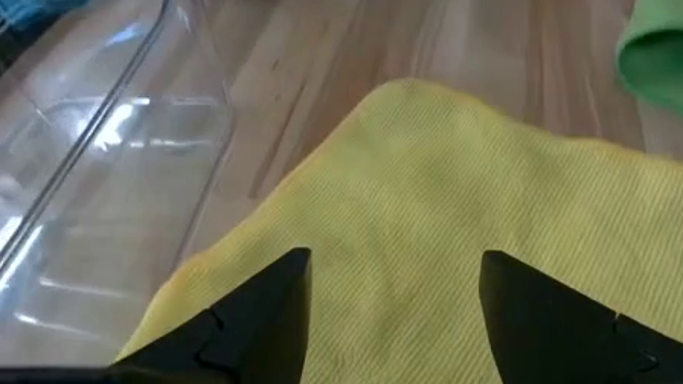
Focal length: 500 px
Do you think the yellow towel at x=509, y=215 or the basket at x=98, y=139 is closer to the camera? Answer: The yellow towel.
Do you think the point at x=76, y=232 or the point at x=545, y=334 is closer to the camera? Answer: The point at x=545, y=334.
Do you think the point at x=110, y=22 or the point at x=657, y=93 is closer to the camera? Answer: The point at x=657, y=93.
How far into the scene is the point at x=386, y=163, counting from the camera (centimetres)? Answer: Approximately 22.9 centimeters.
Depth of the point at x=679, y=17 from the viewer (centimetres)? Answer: Approximately 22.7 centimeters.
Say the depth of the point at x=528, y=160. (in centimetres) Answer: Approximately 21.5 centimeters.
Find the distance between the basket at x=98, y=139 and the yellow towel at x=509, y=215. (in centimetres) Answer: Approximately 22.4 centimeters.
